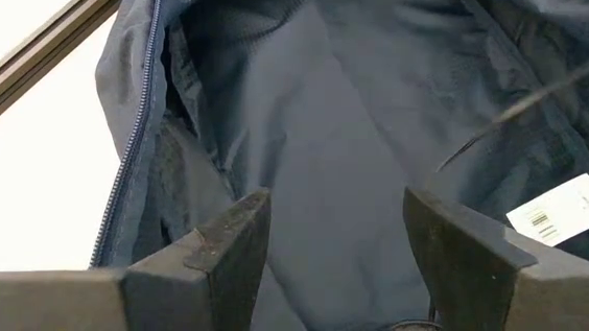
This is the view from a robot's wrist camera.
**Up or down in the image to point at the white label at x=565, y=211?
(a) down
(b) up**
(a) down

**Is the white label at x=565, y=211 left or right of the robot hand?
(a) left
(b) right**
(b) right

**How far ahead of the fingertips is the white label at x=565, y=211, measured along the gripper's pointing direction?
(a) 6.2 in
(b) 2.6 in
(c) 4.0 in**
(c) 4.0 in

